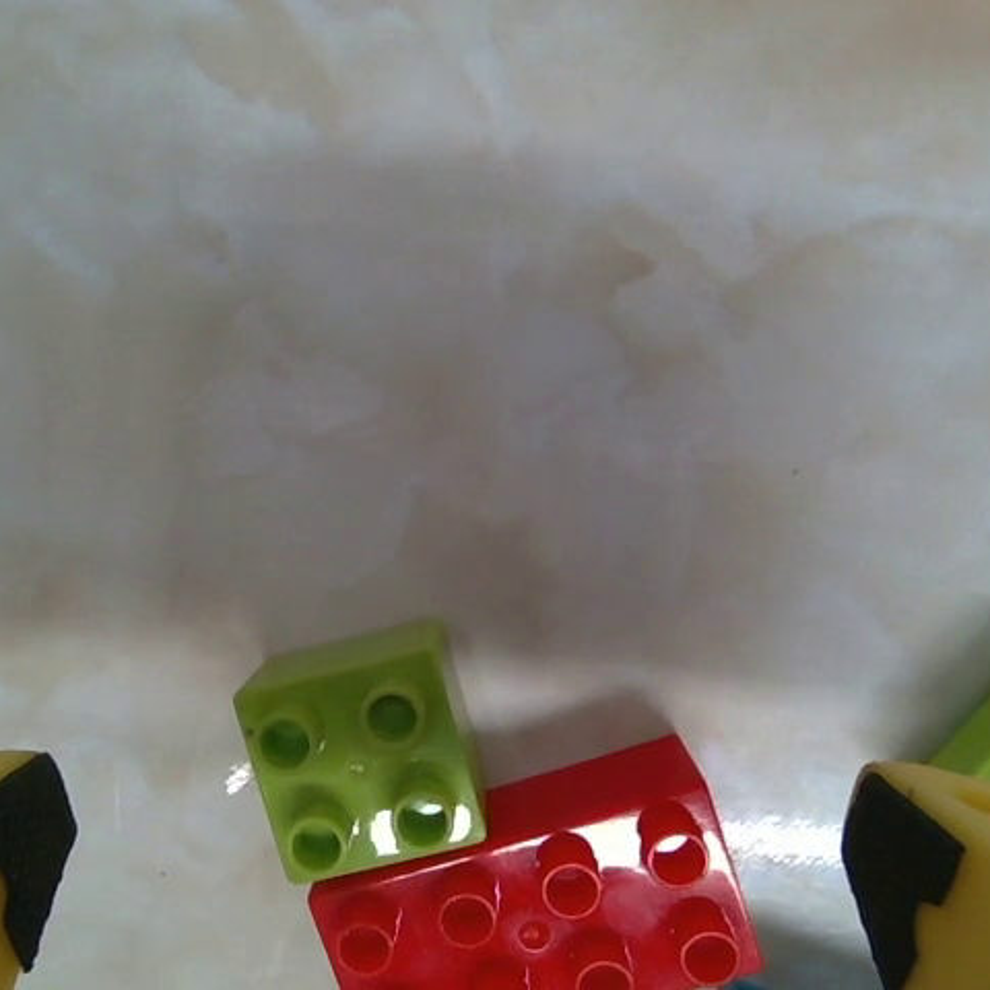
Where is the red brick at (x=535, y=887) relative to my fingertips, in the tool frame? 13 millimetres to the right, 37 millimetres down, 17 millimetres forward.
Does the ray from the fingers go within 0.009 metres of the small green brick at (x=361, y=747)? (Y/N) N.
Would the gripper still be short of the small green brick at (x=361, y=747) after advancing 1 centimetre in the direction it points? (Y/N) Y.
